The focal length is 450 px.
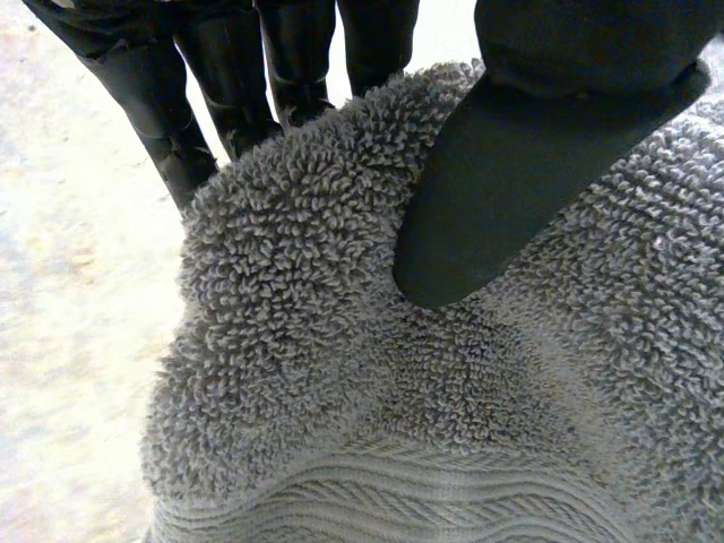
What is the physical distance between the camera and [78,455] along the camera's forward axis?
60.8cm

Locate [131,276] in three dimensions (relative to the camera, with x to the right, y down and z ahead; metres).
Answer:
(-0.340, 0.002, 0.650)

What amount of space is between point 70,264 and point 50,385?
16.8 cm

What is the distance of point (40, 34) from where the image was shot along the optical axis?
2.061 feet

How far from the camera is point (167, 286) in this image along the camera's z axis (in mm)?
669

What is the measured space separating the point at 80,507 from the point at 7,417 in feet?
0.511

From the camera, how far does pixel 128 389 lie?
0.637 metres

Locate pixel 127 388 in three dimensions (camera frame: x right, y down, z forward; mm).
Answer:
(-340, 164, 637)

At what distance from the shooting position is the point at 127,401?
636 mm

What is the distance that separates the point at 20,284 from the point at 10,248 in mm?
51

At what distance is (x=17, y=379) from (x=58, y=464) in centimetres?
12.7

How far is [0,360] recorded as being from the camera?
58.2 cm

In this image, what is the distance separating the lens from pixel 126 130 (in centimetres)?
66.0

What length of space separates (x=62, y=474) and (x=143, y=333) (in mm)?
211

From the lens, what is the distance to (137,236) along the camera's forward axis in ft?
2.153

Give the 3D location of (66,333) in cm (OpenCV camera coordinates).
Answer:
(-41.3, 8.1, 61.2)

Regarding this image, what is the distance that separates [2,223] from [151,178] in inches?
7.75

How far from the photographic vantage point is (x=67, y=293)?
61.6 centimetres
